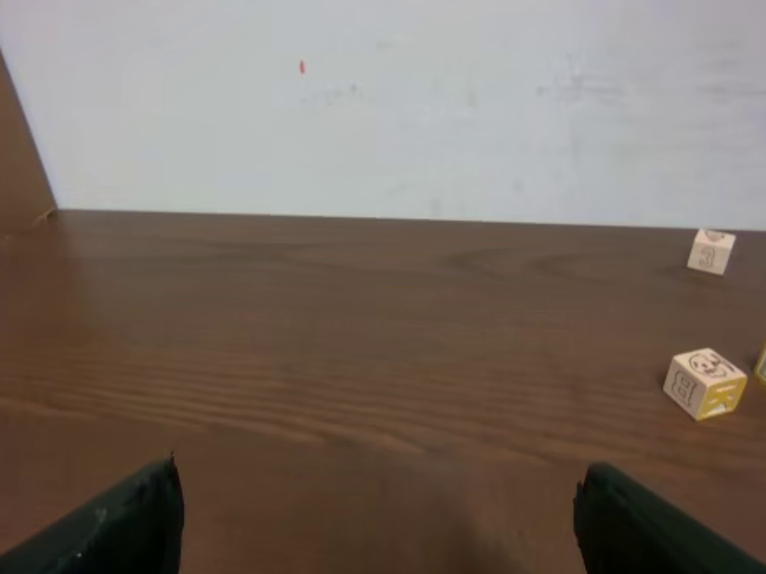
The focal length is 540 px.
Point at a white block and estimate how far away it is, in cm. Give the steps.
Pixel: (713, 243)
Endpoints: (705, 270), (717, 231)
Span in the image = √((717 - 705)² + (270 - 231)²) = 41 px
Physical span ≈ 3.6 cm
Depth = focal length × physical span / span in the image = 540 × 3.6 / 41 = 47.4 cm
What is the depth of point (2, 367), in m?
0.409
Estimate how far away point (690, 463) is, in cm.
30.3
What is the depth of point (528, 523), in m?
0.275
